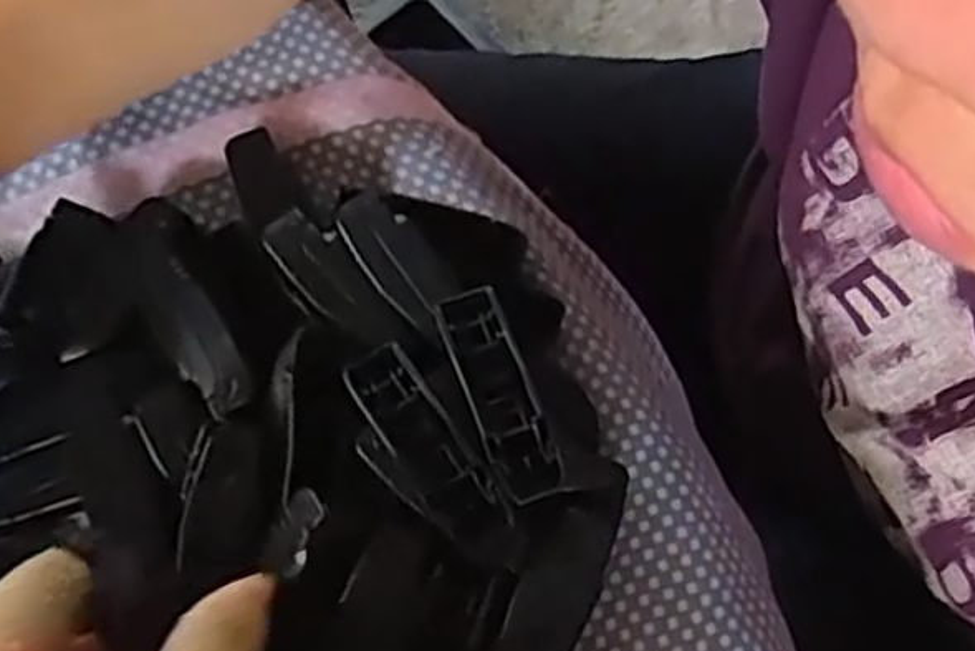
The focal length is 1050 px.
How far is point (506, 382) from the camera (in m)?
0.256
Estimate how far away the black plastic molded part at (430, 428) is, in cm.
25.5
